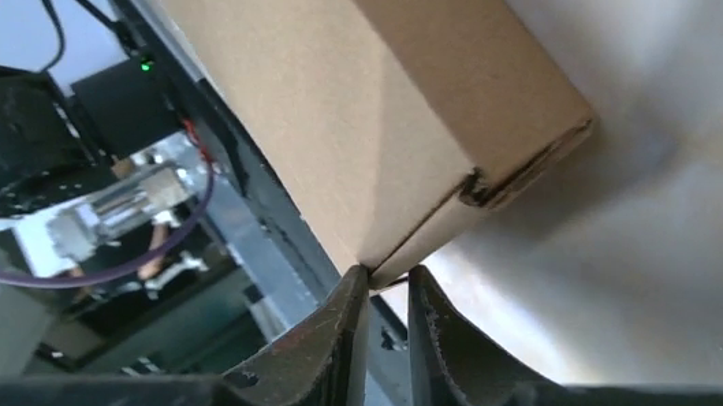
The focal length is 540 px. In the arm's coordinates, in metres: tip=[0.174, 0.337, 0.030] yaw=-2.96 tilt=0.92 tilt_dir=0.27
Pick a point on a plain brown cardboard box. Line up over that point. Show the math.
Plain brown cardboard box: at (401, 101)
Where the gripper would land: (445, 237)
Error right in the image ≈ 0.010 m (measured in the arm's xy plane; from this camera angle, the point appears left of the landing spot)
Error up in the image ≈ 0.074 m
Image right, in the arm's axes = (cos(yaw), sin(yaw)) = (cos(-2.96), sin(-2.96)) = (-0.984, -0.181)
Image up, in the arm's axes = (-sin(yaw), cos(yaw)) = (0.181, -0.984)
Move = error right × image right + error up × image up = 0.010 × (-0.984, -0.181) + 0.074 × (0.181, -0.984) = (0.004, -0.075) m
Goal = tip + move = (0.174, 0.337) + (0.004, -0.075) = (0.178, 0.262) m
Length of the move = √(0.004² + (-0.075)²) = 0.075 m
Already lined up (within 0.02 m)? 0.075 ≥ 0.02, so no
